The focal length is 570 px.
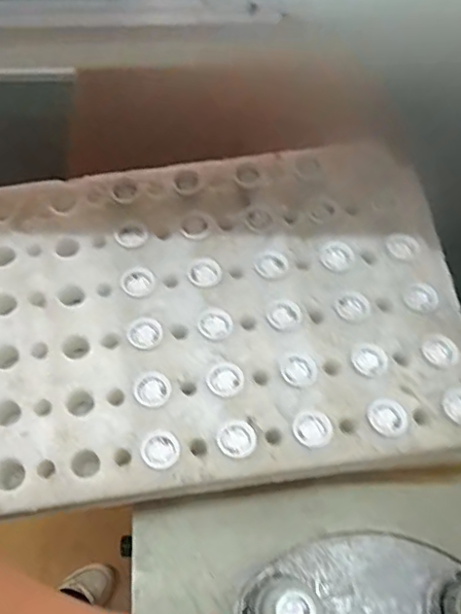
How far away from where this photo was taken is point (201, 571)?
564 millimetres

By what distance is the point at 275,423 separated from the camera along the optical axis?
53.1 cm

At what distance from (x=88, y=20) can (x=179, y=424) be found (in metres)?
0.329

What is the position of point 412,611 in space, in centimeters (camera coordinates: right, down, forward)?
(18.7, 32.1, 57.6)

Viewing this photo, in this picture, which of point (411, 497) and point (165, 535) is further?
point (411, 497)

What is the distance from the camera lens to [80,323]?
570 mm

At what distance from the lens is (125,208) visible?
2.123ft

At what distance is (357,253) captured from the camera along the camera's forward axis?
63.8 centimetres

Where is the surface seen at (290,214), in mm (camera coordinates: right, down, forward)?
(61, -95, 659)

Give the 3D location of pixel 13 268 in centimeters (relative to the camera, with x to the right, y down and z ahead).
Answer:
(-23.7, -3.7, 60.1)

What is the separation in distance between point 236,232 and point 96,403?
24.4 centimetres

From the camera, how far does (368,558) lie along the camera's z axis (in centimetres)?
59.9

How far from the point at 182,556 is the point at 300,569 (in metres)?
0.128

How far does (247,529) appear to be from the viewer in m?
0.593

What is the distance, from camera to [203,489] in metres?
0.511

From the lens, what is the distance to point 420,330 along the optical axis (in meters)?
0.591

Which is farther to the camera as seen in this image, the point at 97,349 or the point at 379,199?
the point at 379,199

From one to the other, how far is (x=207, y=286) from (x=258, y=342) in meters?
0.082

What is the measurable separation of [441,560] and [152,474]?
340mm

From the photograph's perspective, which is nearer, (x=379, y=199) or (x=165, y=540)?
(x=165, y=540)

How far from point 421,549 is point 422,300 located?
268 mm
